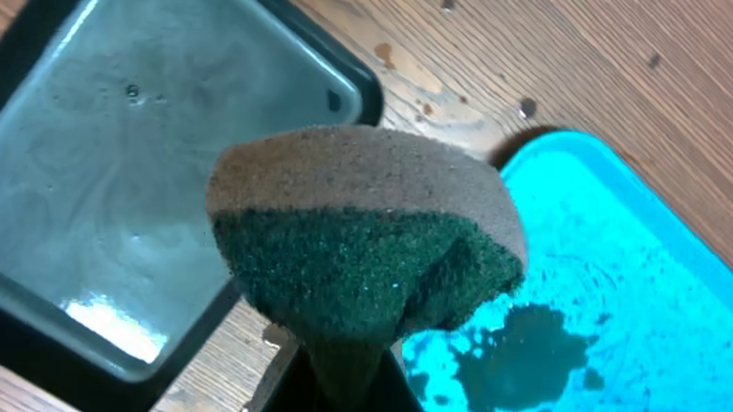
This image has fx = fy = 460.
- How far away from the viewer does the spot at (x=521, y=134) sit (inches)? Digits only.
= 13
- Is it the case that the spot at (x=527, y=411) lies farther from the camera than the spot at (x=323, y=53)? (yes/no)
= yes
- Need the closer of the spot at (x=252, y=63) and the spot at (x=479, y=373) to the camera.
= spot at (x=252, y=63)
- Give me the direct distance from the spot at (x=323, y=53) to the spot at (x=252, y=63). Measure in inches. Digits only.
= 2
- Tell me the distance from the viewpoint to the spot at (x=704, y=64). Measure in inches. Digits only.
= 13
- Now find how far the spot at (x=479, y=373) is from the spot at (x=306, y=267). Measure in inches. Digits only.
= 13
